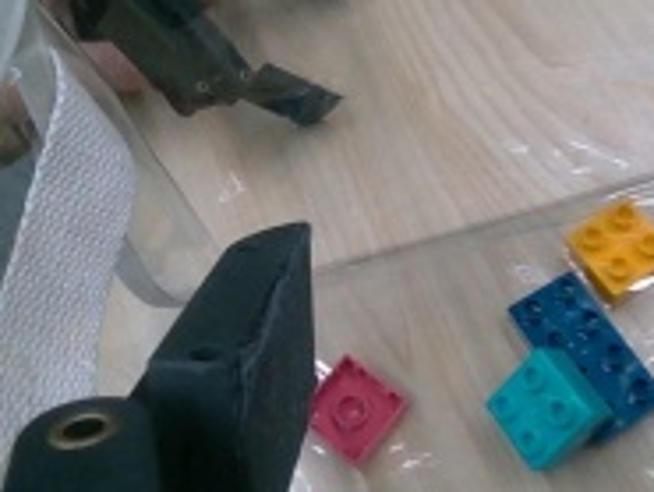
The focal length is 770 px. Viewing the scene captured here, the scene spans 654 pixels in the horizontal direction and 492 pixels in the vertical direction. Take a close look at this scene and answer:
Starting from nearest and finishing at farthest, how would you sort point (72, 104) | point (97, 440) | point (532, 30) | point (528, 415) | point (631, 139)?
1. point (97, 440)
2. point (72, 104)
3. point (528, 415)
4. point (631, 139)
5. point (532, 30)

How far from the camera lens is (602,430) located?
0.906 ft

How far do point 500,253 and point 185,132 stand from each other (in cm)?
16.5

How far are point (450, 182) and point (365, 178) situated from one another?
1.54 inches

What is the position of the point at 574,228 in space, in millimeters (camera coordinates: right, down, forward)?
(107, -8, 322)

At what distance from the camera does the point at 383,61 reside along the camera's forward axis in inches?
14.95

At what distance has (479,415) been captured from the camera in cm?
29.9

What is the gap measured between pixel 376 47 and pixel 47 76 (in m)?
0.222

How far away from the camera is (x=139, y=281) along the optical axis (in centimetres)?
26.8

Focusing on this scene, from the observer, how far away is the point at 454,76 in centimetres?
36.8

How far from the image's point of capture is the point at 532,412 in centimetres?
27.0

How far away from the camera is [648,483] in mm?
274

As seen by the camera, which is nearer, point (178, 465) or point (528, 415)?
point (178, 465)

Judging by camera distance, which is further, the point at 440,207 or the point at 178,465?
the point at 440,207

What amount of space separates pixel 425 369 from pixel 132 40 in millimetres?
181

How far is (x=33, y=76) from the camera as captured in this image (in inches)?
7.64

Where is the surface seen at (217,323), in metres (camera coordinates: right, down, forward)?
(-0.011, 0.008, 0.081)
